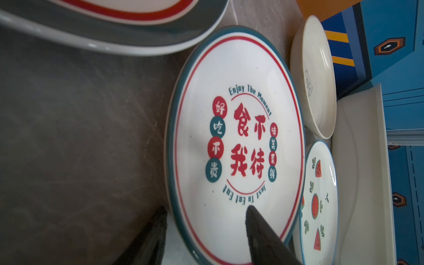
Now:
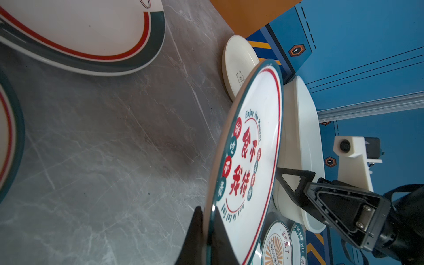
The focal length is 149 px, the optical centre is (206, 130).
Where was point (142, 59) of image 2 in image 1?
[191, 27]
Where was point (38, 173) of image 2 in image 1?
out of view
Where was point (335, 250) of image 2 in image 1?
out of view
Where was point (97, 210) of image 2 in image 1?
out of view
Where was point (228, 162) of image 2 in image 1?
moved
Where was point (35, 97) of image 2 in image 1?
out of view
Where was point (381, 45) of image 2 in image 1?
out of view
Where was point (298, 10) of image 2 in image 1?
out of view
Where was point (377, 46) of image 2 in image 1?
out of view
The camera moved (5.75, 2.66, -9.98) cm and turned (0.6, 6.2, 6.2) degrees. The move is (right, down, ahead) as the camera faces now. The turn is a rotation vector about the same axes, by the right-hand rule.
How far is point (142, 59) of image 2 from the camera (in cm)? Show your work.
Match in image 1: (191, 27)
Lens distortion: small, but non-square pixels can throw off triangulation
Depth ≈ 19.8 cm
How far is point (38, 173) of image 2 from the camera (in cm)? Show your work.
Match in image 1: out of view, so can't triangulate
Depth ≈ 13.4 cm
